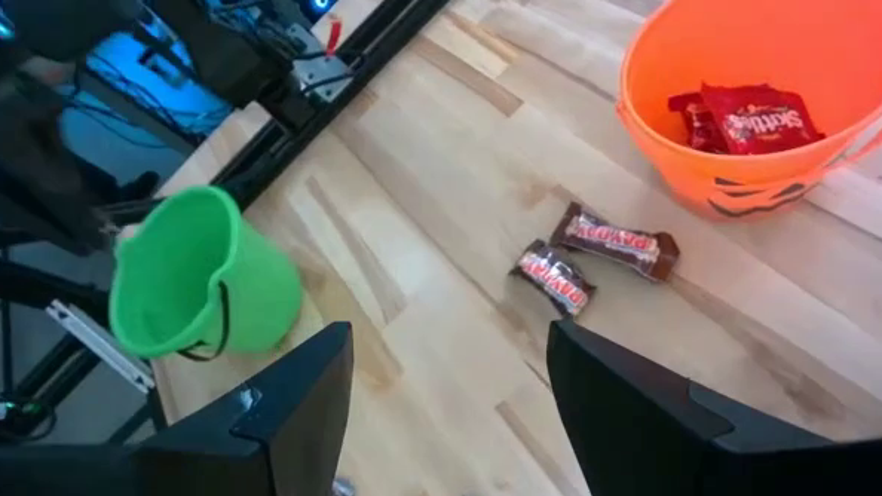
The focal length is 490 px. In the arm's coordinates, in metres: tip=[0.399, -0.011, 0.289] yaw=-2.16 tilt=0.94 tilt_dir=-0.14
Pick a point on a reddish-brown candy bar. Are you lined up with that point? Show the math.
Reddish-brown candy bar: at (645, 251)
Spot straight below the gripper: (643, 452)
Error right in the picture: about 0.030 m
Error up in the picture: about 0.139 m
Picture right, in the arm's axes = (cos(yaw), sin(yaw)) = (cos(-2.16), sin(-2.16)) = (-0.556, -0.831)
Picture up, in the arm's axes = (-sin(yaw), cos(yaw)) = (0.831, -0.556)
Move = error right * picture right + error up * picture up = 0.030 * (-0.556, -0.831) + 0.139 * (0.831, -0.556) = (0.099, -0.102) m
Target = tip + move = (0.399, -0.011) + (0.099, -0.102) = (0.498, -0.113) m
Distance to move = sqrt(0.099^2 + (-0.102)^2) = 0.142 m
Lined up (within 0.02 m)? 0.142 >= 0.02, so no
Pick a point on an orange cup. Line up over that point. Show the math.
Orange cup: at (809, 46)
Spot straight below the gripper: (643, 452)
Error right in the picture: about 0.158 m
Error up in the picture: about 0.244 m
Picture right, in the arm's axes = (cos(yaw), sin(yaw)) = (cos(-2.16), sin(-2.16)) = (-0.556, -0.831)
Picture up, in the arm's axes = (-sin(yaw), cos(yaw)) = (0.831, -0.556)
Move = error right * picture right + error up * picture up = 0.158 * (-0.556, -0.831) + 0.244 * (0.831, -0.556) = (0.115, -0.267) m
Target = tip + move = (0.399, -0.011) + (0.115, -0.267) = (0.514, -0.278) m
Distance to move = sqrt(0.115^2 + (-0.267)^2) = 0.291 m
Lined up before the move (within 0.02 m)? 0.291 >= 0.02, so no
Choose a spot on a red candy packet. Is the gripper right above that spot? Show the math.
Red candy packet: at (763, 119)
Spot straight below the gripper: (643, 452)
Error right in the picture: about 0.125 m
Error up in the picture: about 0.213 m
Picture right, in the arm's axes = (cos(yaw), sin(yaw)) = (cos(-2.16), sin(-2.16)) = (-0.556, -0.831)
Picture up, in the arm's axes = (-sin(yaw), cos(yaw)) = (0.831, -0.556)
Move = error right * picture right + error up * picture up = 0.125 * (-0.556, -0.831) + 0.213 * (0.831, -0.556) = (0.108, -0.222) m
Target = tip + move = (0.399, -0.011) + (0.108, -0.222) = (0.507, -0.233) m
Distance to move = sqrt(0.108^2 + (-0.222)^2) = 0.247 m
Lined up (within 0.02 m)? 0.247 >= 0.02, so no
